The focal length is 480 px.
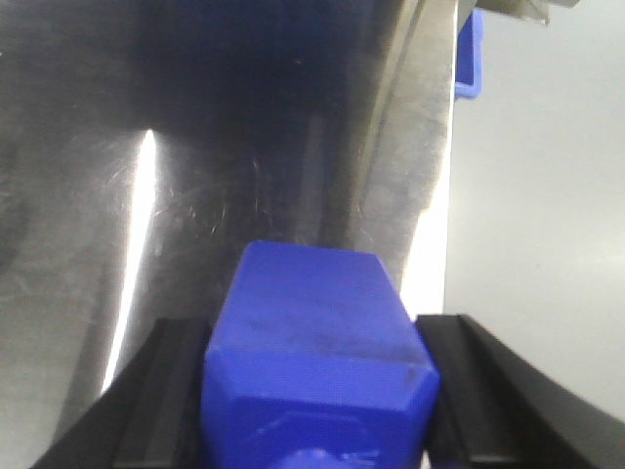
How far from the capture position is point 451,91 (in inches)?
15.35

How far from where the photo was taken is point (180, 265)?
0.332m

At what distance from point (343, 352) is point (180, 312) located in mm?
258

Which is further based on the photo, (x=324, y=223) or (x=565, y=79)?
(x=565, y=79)

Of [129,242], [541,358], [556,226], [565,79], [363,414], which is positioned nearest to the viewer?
[363,414]

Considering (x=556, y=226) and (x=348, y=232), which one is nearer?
(x=348, y=232)

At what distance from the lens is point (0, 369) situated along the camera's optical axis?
303 mm

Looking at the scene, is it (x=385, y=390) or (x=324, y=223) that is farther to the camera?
(x=324, y=223)

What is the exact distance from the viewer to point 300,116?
1.217 feet

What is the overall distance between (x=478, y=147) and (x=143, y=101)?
99.6 centimetres

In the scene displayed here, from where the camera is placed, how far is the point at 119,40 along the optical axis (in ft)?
1.224

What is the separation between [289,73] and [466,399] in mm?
335

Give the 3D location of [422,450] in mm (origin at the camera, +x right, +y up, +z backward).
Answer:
(19, -40, -85)

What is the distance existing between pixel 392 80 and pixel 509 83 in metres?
0.975

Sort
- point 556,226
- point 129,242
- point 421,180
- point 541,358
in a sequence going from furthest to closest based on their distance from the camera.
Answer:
point 556,226 → point 541,358 → point 421,180 → point 129,242

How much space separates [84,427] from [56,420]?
10.68 inches

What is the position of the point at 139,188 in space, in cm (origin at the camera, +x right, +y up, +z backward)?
(-12.2, 2.3, -34.3)

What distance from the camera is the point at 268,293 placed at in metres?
0.105

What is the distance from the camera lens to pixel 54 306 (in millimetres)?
316

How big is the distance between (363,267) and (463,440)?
0.058 metres

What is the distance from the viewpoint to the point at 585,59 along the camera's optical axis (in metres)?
1.274

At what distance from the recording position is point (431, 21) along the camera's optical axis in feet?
1.335

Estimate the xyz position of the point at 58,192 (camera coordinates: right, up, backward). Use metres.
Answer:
(-0.175, 0.019, -0.336)
